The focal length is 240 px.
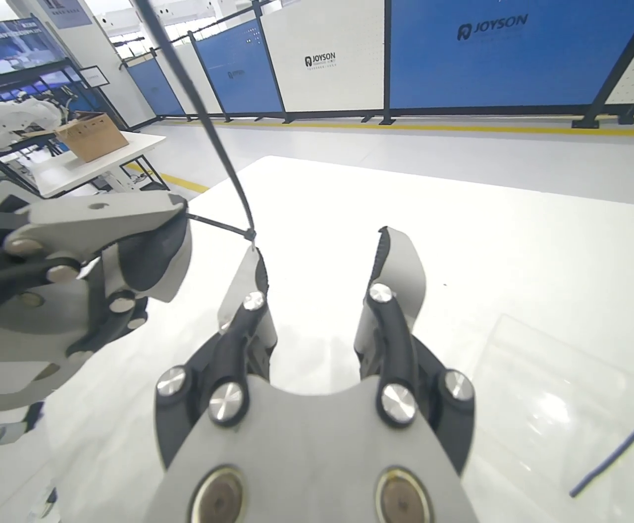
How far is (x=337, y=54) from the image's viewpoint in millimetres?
2056

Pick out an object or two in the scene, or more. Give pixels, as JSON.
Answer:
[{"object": "zip tie", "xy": [217, 225]}]

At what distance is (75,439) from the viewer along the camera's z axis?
216 millimetres

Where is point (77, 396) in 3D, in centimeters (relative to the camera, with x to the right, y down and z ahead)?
(-27.9, 16.5, 24.7)

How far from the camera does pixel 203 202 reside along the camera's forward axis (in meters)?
0.521

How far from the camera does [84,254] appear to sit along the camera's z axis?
0.283ft

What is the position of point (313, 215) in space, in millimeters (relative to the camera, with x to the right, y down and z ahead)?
(-13, -64, 402)

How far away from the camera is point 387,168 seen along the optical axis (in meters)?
1.671

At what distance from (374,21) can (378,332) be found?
254.6 cm

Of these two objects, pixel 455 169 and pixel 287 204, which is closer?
pixel 287 204

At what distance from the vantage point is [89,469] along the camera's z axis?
196mm

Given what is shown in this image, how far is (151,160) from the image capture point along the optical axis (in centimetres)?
282.1

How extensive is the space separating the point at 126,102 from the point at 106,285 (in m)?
5.671

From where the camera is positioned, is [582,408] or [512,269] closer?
[582,408]

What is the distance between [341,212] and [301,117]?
2.798m

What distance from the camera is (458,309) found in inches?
9.39

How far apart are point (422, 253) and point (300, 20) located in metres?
2.767

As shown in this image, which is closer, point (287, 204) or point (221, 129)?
point (287, 204)
